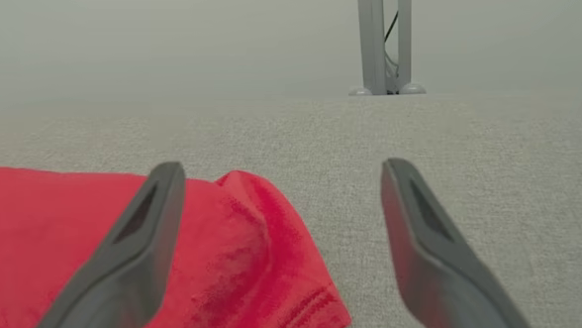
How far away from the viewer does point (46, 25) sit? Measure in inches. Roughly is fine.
29 in.
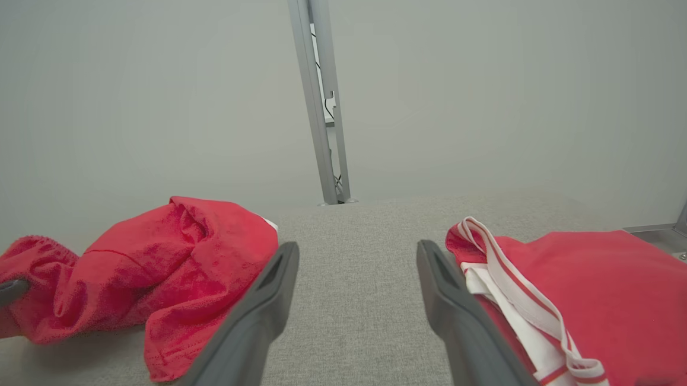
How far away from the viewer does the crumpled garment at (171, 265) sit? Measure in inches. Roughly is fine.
10 in.
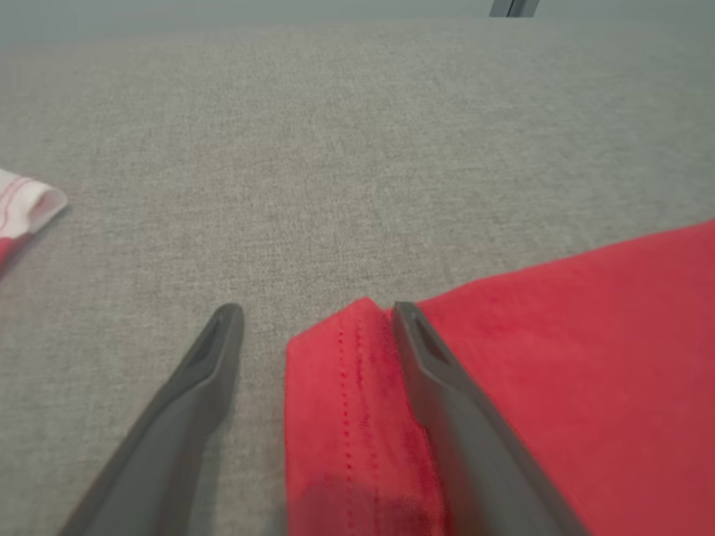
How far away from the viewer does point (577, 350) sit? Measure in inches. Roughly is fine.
4 in.
